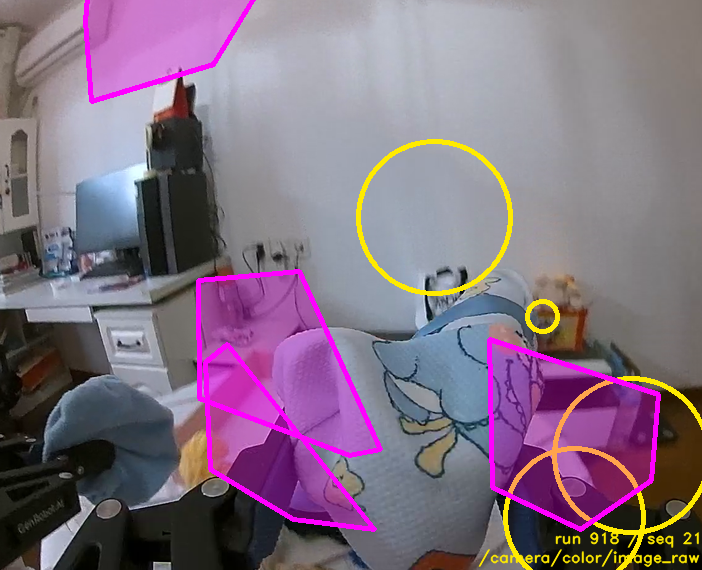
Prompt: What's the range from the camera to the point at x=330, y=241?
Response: Roughly 1.64 m from the viewpoint.

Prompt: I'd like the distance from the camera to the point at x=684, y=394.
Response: The point at x=684, y=394 sits about 1.43 m away.

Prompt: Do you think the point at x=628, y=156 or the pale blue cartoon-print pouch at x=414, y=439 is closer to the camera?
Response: The pale blue cartoon-print pouch at x=414, y=439 is closer to the camera.

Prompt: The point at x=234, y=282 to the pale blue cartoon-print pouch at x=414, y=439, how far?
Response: My estimate is 1.73 m.

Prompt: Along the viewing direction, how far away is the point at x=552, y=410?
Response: 1.17 m from the camera.

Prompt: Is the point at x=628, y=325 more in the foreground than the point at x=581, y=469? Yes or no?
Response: no

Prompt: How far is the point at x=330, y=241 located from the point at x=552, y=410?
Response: Straight line: 1.13 m.

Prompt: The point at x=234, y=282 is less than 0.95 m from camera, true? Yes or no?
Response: no

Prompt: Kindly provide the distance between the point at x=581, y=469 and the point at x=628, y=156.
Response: It's about 1.57 m.

